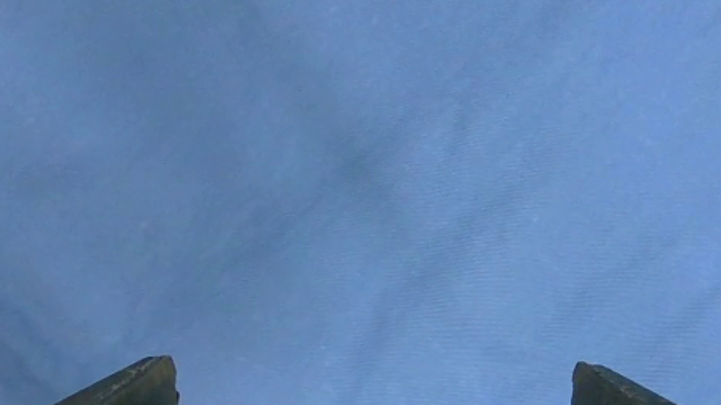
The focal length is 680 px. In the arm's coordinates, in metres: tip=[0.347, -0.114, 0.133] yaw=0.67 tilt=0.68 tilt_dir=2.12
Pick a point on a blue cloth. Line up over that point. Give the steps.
Blue cloth: pixel (385, 161)
Spot straight below the gripper: (347, 284)
Offset right in the picture ≈ 0.015 m
Offset up in the picture ≈ 0.046 m
Picture right, in the arm's axes = (cos(yaw), sin(yaw)) = (cos(0.67), sin(0.67)) = (0.784, 0.621)
Picture up, in the arm's axes = (-sin(yaw), cos(yaw)) = (-0.621, 0.784)
Move = offset right × picture right + offset up × picture up = 0.015 × (0.784, 0.621) + 0.046 × (-0.621, 0.784) = (-0.017, 0.045) m
New position = tip + move = (0.347, -0.114) + (-0.017, 0.045) = (0.330, -0.069) m
Length of the move = √((-0.017)² + 0.045²) = 0.048 m
Lined up already (within 0.02 m)? 0.048 ≥ 0.02, so no
